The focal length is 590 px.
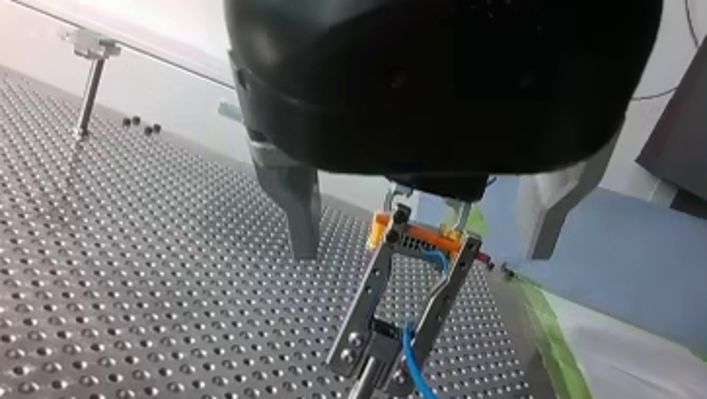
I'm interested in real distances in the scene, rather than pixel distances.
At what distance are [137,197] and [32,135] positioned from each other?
0.486 ft

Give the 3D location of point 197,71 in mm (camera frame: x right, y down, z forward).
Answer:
(-337, -278, 1314)

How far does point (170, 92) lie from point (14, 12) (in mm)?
355

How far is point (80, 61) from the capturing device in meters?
1.314

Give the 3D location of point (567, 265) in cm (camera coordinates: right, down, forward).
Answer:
(36.1, 11.1, 98.2)

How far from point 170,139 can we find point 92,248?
389 millimetres

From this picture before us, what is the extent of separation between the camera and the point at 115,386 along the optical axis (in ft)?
1.029

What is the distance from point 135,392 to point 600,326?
623 mm

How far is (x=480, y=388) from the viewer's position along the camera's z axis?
0.460 metres

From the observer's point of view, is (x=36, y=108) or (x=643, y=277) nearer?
(x=36, y=108)

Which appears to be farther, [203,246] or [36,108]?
[36,108]

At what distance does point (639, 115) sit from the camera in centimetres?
140.5

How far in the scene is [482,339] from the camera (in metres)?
0.556

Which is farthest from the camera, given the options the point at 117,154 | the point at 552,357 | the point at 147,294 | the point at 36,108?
the point at 36,108

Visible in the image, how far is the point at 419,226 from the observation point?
192mm

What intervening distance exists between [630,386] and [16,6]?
1349mm

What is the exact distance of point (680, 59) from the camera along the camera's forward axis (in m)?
1.370

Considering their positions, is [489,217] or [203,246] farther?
[489,217]

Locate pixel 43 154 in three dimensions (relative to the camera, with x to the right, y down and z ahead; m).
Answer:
(-0.298, -0.043, 0.586)

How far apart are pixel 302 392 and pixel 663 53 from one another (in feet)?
4.370

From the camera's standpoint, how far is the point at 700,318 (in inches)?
37.63

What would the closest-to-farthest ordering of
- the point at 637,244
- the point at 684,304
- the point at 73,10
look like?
1. the point at 684,304
2. the point at 637,244
3. the point at 73,10

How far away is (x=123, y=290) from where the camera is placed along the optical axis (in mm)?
406
